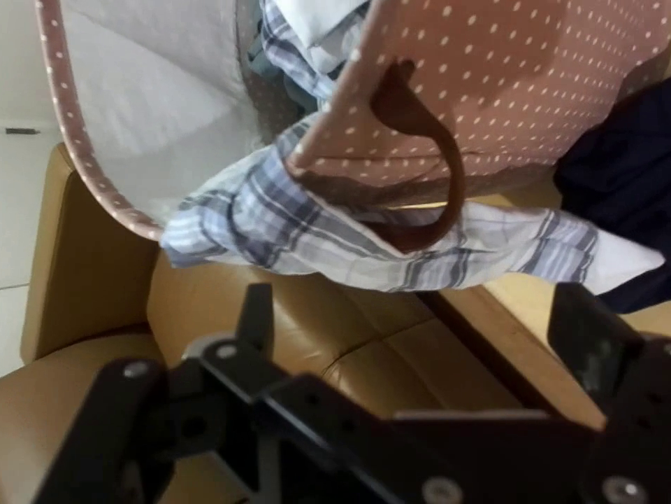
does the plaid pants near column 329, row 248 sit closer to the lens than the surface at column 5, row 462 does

yes

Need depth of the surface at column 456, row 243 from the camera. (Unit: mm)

about 356 mm

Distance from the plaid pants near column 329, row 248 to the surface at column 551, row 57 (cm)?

about 19.3 cm

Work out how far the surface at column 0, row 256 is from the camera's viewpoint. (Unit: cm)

about 173.2 cm

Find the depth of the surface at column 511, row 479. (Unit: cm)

about 8.3 cm

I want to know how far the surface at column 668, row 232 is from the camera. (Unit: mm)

about 460 mm

